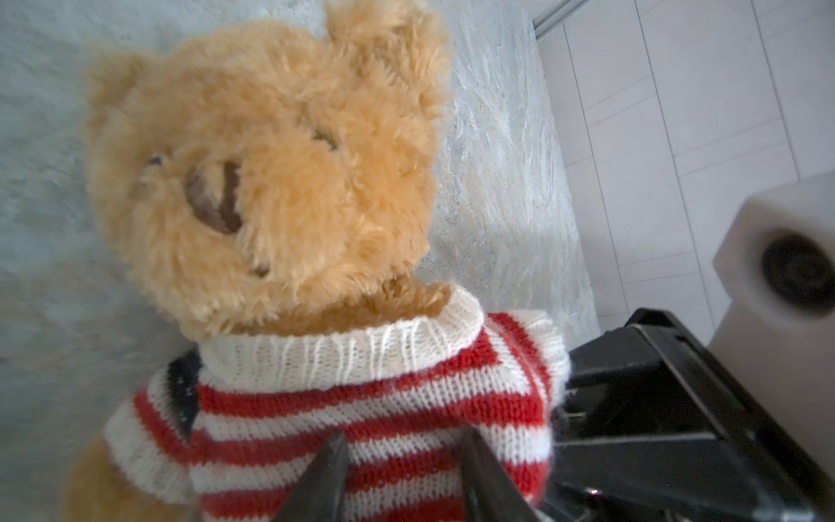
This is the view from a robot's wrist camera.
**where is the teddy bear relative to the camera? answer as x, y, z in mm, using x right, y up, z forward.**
(-40, 38, 86)

